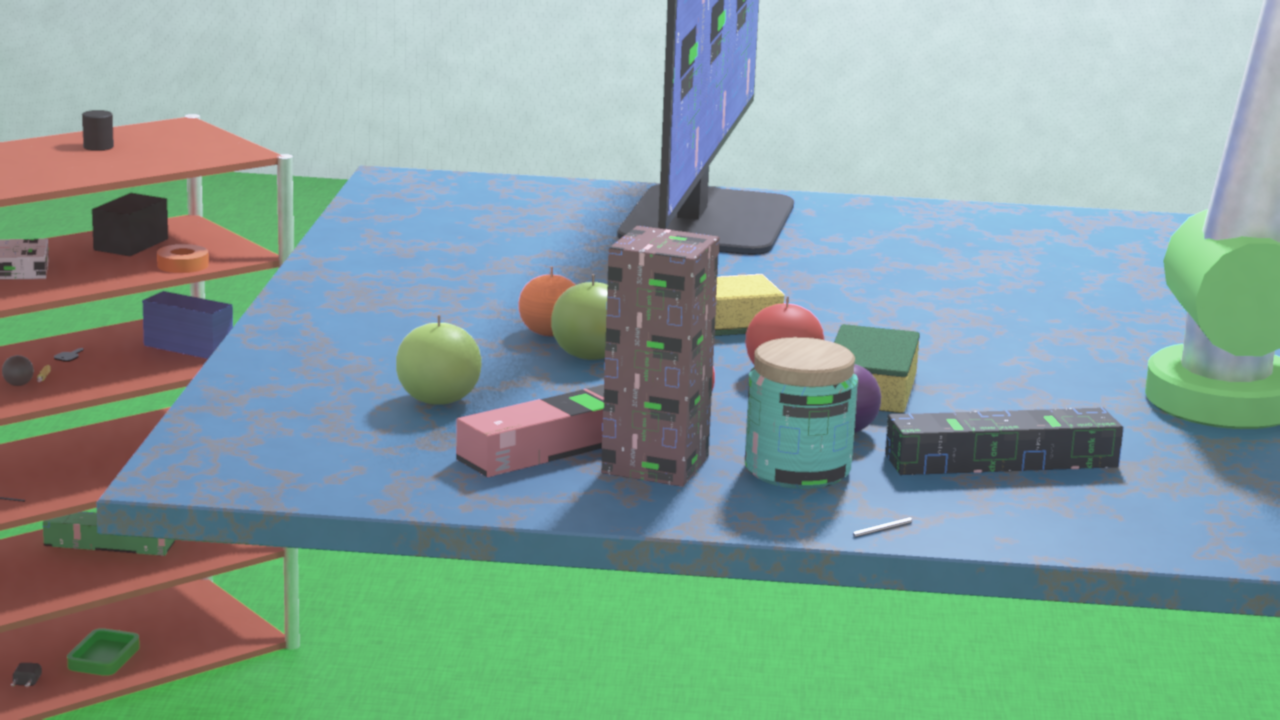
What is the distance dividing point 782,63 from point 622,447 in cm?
357.6

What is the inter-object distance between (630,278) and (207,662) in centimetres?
156.6

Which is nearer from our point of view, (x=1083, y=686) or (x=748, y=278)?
(x=748, y=278)

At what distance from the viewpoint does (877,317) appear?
7.621ft

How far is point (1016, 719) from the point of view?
3.178 m

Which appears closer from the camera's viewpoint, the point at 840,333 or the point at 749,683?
the point at 840,333

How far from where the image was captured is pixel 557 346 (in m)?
2.208

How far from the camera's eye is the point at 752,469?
191.6 cm

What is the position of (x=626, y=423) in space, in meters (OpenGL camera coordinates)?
(-0.011, -0.051, -1.897)

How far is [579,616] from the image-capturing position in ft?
11.240

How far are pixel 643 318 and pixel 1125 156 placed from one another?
369.7 centimetres

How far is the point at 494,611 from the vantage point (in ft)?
11.258

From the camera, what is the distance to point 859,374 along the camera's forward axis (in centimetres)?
199.7

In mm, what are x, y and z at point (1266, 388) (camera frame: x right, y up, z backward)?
(550, -25, -2066)

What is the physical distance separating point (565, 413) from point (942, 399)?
37.4 cm

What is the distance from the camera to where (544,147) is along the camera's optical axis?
18.100ft

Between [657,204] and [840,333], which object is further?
[657,204]
